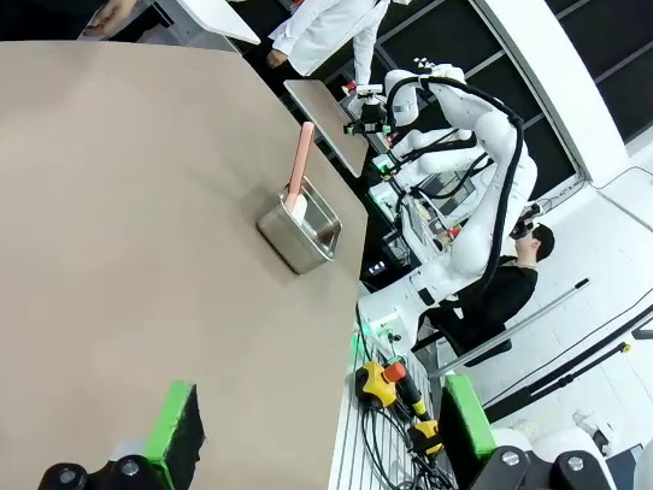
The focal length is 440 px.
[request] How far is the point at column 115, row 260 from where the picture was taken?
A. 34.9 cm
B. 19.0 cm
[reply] A
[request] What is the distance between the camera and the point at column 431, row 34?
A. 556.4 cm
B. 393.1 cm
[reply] B
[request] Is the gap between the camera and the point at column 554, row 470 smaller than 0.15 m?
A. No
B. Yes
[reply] B
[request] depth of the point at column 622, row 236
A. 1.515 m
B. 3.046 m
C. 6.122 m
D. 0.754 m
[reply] B
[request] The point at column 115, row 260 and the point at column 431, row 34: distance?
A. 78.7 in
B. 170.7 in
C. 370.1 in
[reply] B
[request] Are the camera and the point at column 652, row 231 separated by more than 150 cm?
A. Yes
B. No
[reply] A
